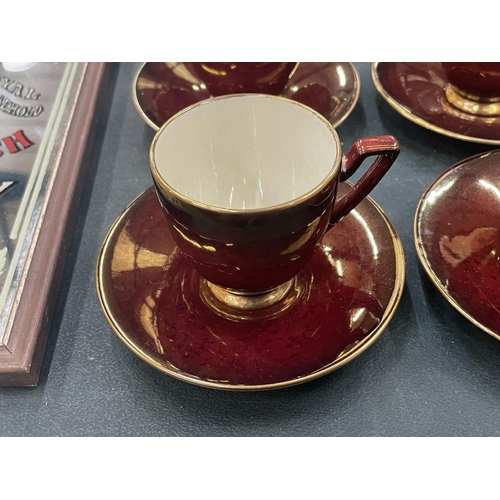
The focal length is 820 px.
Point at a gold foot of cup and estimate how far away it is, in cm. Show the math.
Position in the image: (249, 301)
Edge pixels: (203, 301), (300, 295)
Size in pixels = √((300 - 203)² + (301 - 295)²) = 97 px
Actual size ≈ 3.6 cm
Distance = focal length × actual size / size in pixels = 820 × 3.6 / 97 = 30.4 cm
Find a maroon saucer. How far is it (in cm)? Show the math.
Position in the image: (262, 345)
Edge pixels: (103, 303), (397, 303)
Size in pixels = 397 - 103 = 294 px
Actual size ≈ 10.7 cm
Distance = focal length × actual size / size in pixels = 820 × 10.7 / 294 = 29.8 cm
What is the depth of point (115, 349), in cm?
31.3
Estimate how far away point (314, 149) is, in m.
0.306
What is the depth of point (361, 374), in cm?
30.2
